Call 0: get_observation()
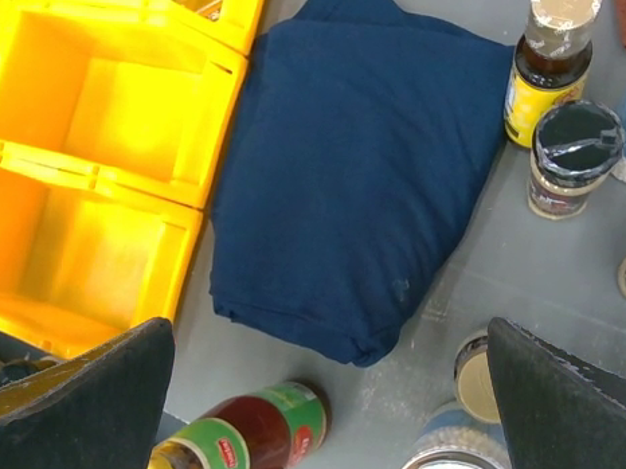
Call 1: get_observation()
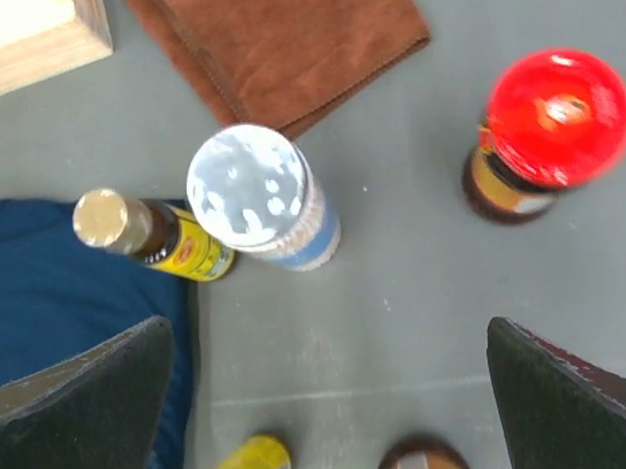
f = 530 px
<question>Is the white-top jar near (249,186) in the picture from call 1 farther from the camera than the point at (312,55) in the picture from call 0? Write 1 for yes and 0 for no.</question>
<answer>0</answer>
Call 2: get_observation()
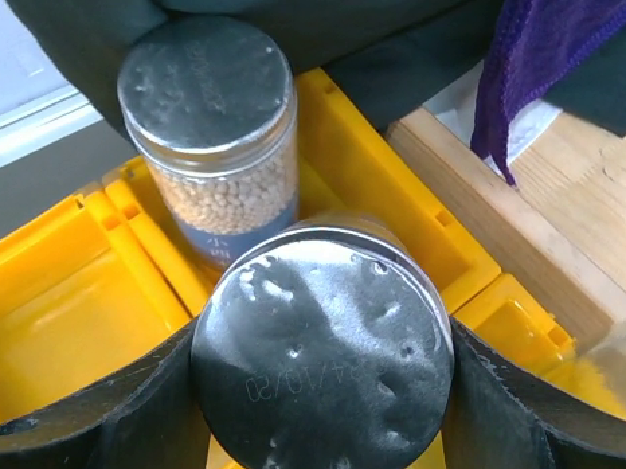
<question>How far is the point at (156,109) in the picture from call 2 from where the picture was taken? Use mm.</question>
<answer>171 mm</answer>
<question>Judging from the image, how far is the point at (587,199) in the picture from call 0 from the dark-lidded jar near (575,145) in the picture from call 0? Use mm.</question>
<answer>84 mm</answer>
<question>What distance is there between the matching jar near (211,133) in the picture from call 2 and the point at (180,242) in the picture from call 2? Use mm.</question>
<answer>97 mm</answer>
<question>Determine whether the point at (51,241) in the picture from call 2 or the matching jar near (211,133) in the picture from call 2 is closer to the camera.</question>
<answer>the matching jar near (211,133) in the picture from call 2</answer>
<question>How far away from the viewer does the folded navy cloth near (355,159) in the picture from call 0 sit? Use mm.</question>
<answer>350 mm</answer>
